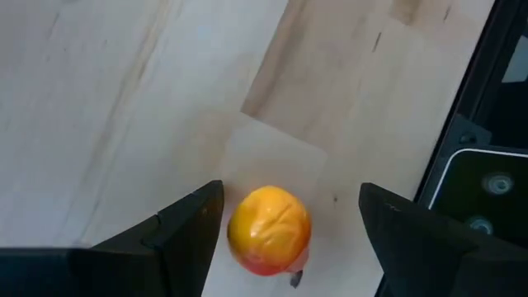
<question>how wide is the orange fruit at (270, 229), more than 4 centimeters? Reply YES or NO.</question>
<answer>NO</answer>
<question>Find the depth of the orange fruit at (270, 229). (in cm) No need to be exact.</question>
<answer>roughly 9 centimeters</answer>
